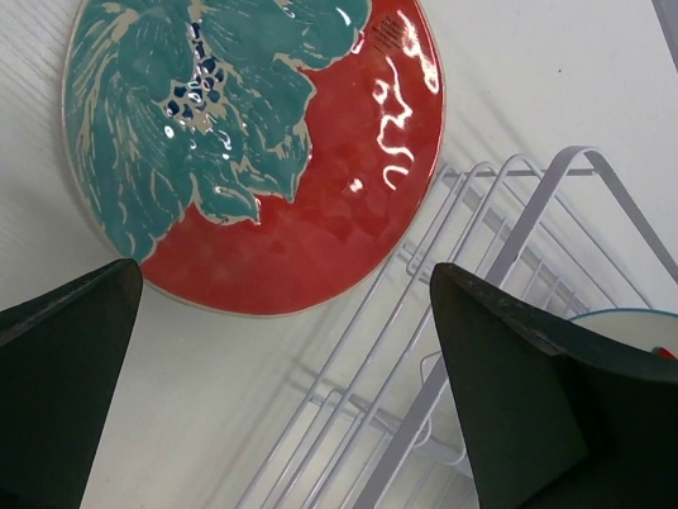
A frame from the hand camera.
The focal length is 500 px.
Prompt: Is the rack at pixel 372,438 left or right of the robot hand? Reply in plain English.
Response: To grasp the rack at pixel 372,438, the jaws have to slide right.

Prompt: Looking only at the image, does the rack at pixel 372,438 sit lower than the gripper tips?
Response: Yes.

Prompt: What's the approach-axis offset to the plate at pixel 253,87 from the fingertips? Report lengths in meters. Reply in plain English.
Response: In the gripper's forward direction, the gap from the tips to the plate at pixel 253,87 measures 0.136 meters.

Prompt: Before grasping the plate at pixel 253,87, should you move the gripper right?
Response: no

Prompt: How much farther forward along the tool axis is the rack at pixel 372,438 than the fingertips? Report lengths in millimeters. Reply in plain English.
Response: Along the tool axis, the rack at pixel 372,438 sits beyond the tool tip by 19 millimeters.

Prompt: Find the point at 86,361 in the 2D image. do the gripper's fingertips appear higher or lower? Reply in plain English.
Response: In the 2D image, the gripper's fingertips appear higher than the point at 86,361.

